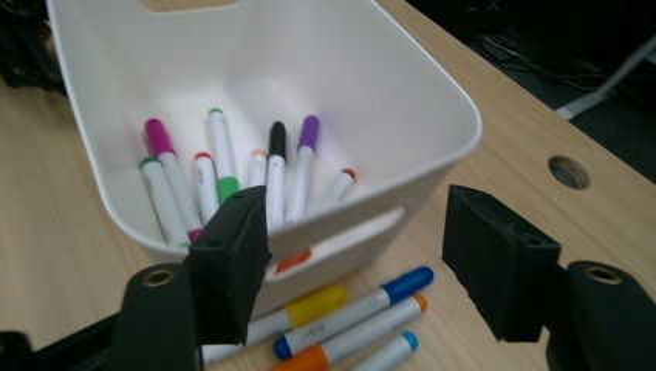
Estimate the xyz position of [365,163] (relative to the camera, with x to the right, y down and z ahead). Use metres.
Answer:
(0.034, -0.020, 0.301)

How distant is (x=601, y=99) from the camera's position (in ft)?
5.314

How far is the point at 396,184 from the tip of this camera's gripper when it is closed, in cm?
3.5

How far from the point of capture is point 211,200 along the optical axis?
0.266 metres

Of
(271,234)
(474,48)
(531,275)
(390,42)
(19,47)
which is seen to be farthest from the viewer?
(474,48)

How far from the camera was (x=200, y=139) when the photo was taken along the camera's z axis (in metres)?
0.317

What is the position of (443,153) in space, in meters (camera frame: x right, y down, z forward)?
(0.071, -0.019, 0.205)

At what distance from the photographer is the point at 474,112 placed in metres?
0.176

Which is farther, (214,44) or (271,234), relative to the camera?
(214,44)

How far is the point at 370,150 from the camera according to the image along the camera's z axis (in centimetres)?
29.0

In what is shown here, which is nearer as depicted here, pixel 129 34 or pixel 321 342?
pixel 321 342

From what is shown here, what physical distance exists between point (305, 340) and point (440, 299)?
11.6cm

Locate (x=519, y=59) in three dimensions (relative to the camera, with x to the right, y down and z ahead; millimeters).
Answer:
(1022, -673, 1783)

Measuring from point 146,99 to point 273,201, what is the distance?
16.4 centimetres

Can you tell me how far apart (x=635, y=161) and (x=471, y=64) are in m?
1.504

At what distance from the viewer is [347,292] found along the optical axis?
249 mm

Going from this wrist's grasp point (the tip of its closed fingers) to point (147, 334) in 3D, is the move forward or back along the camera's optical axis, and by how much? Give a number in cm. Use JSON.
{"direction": "back", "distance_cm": 6.1}

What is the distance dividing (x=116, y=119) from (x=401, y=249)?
243 mm

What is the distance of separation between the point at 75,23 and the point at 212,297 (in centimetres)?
23.5

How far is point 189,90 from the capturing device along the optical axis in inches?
13.29

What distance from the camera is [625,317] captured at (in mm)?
53

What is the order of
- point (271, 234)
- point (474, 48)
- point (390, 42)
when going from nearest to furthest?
point (271, 234)
point (390, 42)
point (474, 48)

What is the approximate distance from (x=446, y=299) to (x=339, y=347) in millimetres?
101

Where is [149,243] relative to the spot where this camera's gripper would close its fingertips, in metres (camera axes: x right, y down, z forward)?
(-0.063, 0.011, -0.010)

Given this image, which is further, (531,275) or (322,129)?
(322,129)

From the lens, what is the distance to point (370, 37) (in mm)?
241

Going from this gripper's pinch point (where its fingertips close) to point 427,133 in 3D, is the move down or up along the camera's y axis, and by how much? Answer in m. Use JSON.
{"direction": "up", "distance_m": 0.040}
